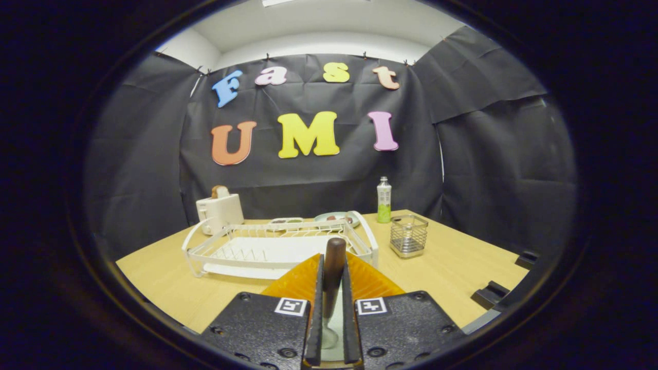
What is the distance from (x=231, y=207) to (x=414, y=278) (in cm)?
68.3

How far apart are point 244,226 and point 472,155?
1140 mm

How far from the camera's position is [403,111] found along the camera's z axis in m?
0.916

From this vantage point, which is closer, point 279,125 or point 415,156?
point 279,125

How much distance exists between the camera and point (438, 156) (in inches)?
37.15

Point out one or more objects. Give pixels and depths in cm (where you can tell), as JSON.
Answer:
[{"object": "wooden table", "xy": [452, 267], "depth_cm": 24.6}, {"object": "spoon", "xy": [333, 280], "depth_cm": 10.4}, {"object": "small bottle", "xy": [384, 200], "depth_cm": 64.0}, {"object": "wire basket", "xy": [407, 235]}, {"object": "white toaster", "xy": [220, 210], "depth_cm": 51.1}, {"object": "orange plate", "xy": [367, 282]}]

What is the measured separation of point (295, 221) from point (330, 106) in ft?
2.494

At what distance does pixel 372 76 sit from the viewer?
0.892 meters

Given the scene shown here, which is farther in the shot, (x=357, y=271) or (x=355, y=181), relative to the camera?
(x=355, y=181)

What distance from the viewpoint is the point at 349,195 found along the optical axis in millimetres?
914

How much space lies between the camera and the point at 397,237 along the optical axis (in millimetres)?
389

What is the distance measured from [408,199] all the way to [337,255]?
0.957m

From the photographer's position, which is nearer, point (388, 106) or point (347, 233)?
point (347, 233)

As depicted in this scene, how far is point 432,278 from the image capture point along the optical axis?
23.3cm

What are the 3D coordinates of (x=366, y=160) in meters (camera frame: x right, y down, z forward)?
(0.187, -0.186, 0.915)

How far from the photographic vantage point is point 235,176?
816mm

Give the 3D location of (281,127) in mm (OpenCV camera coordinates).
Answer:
(-295, -402, 843)

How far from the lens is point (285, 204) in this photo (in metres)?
0.871
